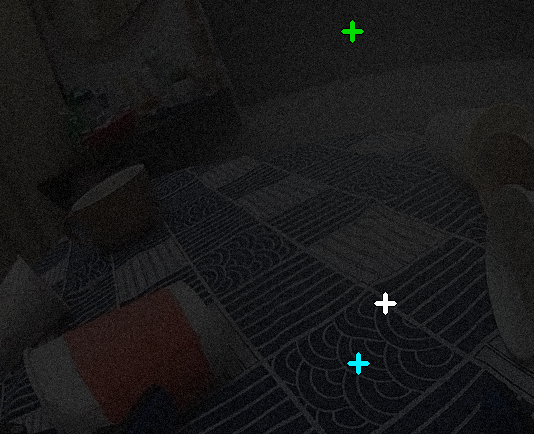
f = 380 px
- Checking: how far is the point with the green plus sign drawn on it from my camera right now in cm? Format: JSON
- {"value_cm": 87.9}
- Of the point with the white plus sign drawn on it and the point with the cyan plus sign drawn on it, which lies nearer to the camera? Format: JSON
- {"value": "point with the cyan plus sign drawn on it"}
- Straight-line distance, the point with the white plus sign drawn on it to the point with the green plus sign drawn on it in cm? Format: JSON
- {"value_cm": 87.4}
